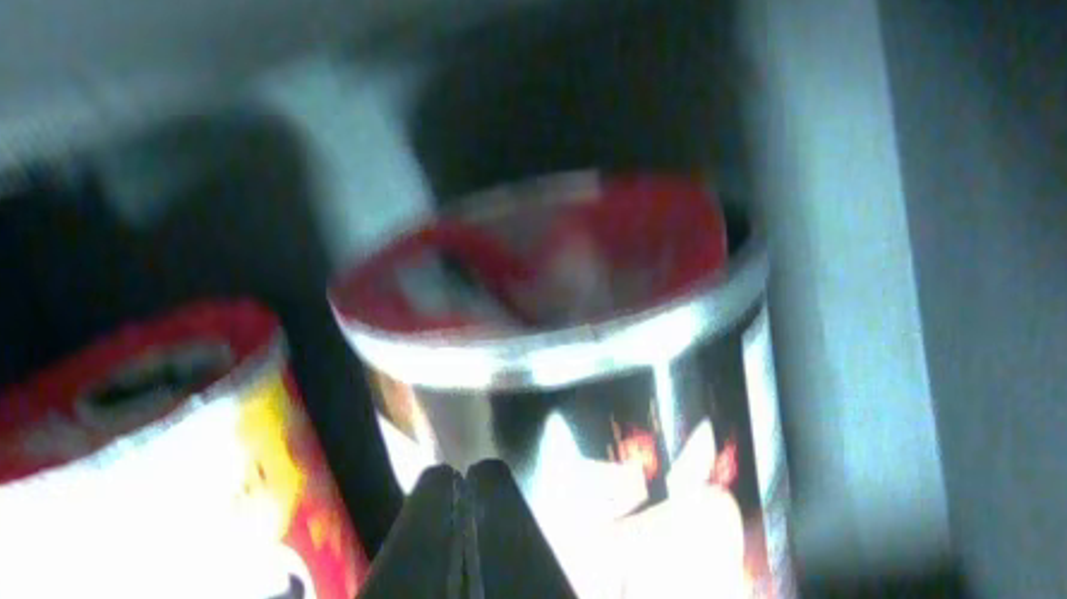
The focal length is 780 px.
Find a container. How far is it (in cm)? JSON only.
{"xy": [591, 379], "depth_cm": 10.8}
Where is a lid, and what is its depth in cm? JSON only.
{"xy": [116, 386], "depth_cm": 15.7}
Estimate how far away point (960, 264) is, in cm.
13.3
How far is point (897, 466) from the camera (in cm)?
17.2
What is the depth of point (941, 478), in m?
0.17
